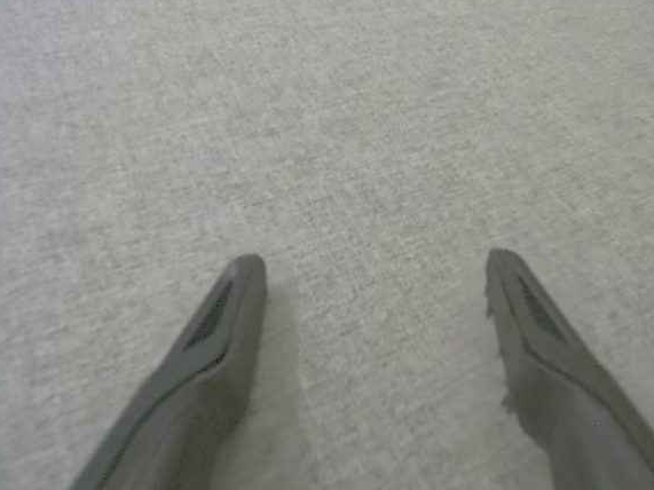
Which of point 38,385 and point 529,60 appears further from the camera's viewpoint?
point 529,60

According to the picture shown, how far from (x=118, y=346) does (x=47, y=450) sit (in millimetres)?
19

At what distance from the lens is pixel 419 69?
0.510 ft

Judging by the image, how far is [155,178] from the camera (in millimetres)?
123

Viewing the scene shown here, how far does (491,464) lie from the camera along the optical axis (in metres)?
0.091

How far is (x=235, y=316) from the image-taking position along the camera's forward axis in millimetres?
90

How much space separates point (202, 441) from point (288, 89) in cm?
9.5

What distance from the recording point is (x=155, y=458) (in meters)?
0.070

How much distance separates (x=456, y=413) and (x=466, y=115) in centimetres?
8.1

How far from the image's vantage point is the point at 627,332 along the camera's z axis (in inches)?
4.24

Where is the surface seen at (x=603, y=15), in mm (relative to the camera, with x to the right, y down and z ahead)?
(98, -82, 188)

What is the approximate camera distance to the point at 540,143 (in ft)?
0.457

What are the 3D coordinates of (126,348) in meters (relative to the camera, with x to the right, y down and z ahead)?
(-0.034, 0.017, 0.098)

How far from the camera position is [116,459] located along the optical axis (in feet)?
0.230

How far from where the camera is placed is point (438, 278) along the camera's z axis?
0.111 meters

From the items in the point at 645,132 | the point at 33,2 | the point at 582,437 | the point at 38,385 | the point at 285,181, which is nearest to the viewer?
the point at 582,437

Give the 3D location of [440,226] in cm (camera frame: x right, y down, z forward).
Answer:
(2.5, -0.4, 12.0)

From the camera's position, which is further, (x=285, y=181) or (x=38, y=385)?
(x=285, y=181)

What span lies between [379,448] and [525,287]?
0.035m

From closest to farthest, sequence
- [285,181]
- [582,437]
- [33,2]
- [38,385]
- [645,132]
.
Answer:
[582,437], [38,385], [285,181], [645,132], [33,2]

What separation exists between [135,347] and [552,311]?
0.069m

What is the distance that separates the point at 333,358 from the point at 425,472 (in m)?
0.024

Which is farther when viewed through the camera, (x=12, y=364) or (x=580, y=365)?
(x=12, y=364)
